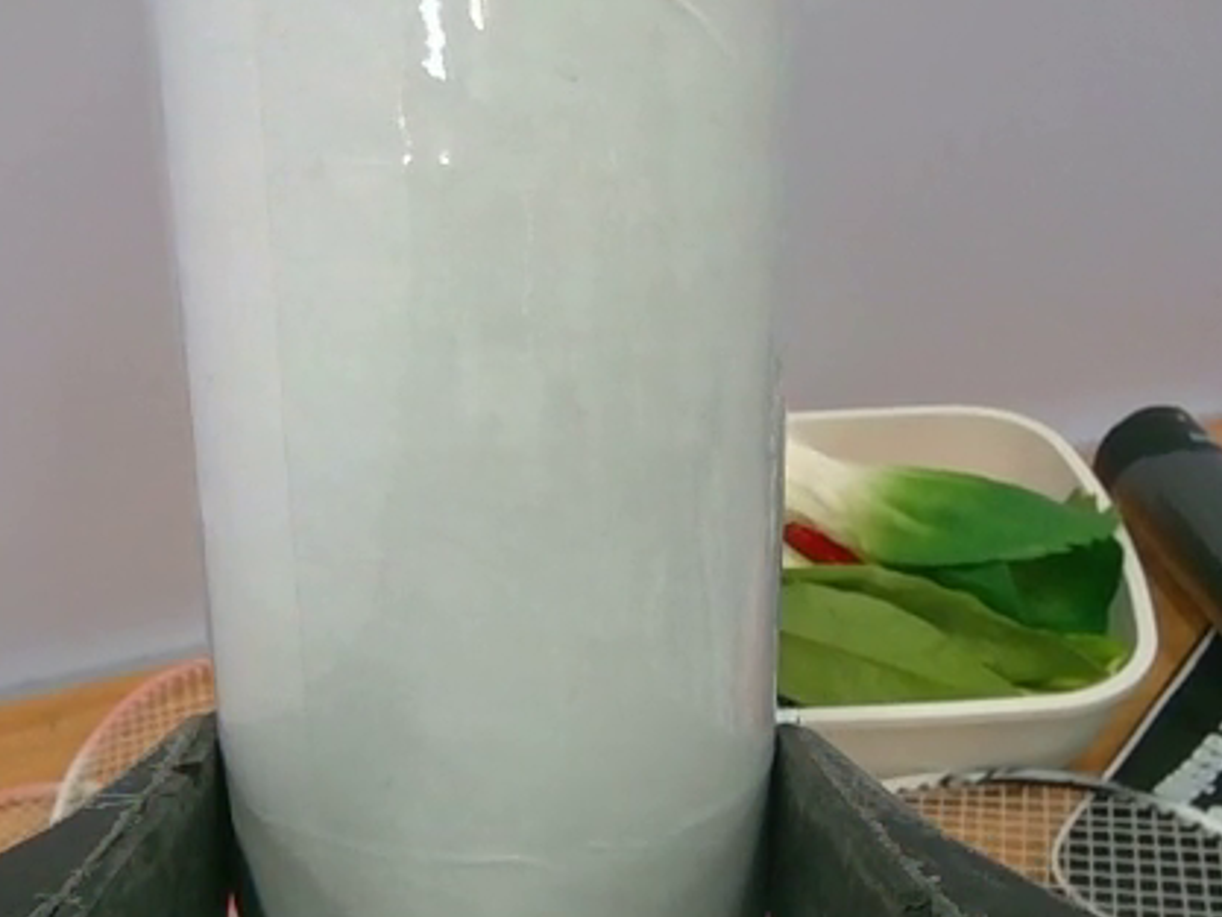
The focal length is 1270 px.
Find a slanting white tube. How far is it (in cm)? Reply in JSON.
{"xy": [473, 57], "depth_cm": 9.3}
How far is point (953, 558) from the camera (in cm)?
64.1
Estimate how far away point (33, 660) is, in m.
0.84
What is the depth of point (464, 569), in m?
0.10
